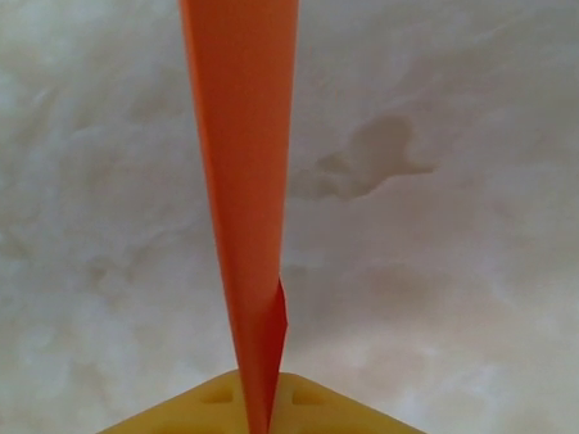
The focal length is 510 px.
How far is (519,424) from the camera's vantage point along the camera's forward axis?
0.584 ft

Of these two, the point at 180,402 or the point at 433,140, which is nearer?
the point at 180,402

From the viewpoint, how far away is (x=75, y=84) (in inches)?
10.44

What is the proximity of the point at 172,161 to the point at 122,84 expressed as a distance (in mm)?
53

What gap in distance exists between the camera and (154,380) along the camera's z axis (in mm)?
236

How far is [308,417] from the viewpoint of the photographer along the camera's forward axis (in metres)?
0.073

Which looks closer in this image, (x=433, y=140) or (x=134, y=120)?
(x=433, y=140)

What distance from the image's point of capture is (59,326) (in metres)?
0.260

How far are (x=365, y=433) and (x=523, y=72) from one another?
0.515 feet

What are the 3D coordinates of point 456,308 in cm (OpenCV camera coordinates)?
(6.1, 3.3, 18.8)

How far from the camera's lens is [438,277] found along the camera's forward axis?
191mm

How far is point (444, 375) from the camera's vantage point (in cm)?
18.8

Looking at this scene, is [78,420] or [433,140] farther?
[78,420]

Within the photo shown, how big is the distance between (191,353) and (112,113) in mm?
127

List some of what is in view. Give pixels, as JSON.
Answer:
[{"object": "orange paper", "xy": [236, 95]}, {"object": "paper plane", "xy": [238, 134]}]

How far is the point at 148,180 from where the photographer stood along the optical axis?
243 mm

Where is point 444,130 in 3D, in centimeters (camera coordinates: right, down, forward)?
(5.8, -3.2, 19.3)

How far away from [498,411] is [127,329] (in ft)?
0.543
